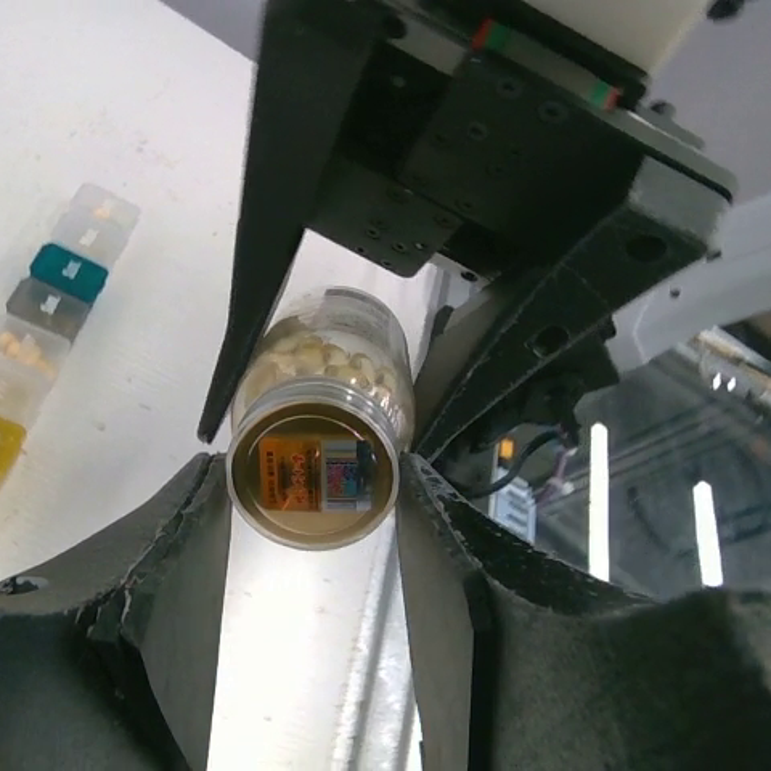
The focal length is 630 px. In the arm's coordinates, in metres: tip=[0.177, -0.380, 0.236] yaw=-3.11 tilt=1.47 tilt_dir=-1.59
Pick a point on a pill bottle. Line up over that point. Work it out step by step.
Pill bottle: pixel (323, 405)
Where the gripper would land: (315, 467)
Error right in the picture ≈ -0.006 m
Error up in the picture ≈ 0.006 m
Picture right, in the arm's axes = (cos(yaw), sin(yaw)) = (cos(-3.11), sin(-3.11)) = (-1.000, -0.032)
Picture up, in the arm's axes = (-sin(yaw), cos(yaw)) = (0.032, -1.000)
Move = error right · picture right + error up · picture up = -0.006 · (-1.000, -0.032) + 0.006 · (0.032, -1.000) = (0.006, -0.006) m
New position = tip + move = (0.177, -0.380) + (0.006, -0.006) = (0.183, -0.386) m
Length of the move = √(0.006² + (-0.006)²) = 0.008 m
Lined up to begin with (within 0.02 m)? 0.008 < 0.02, so yes
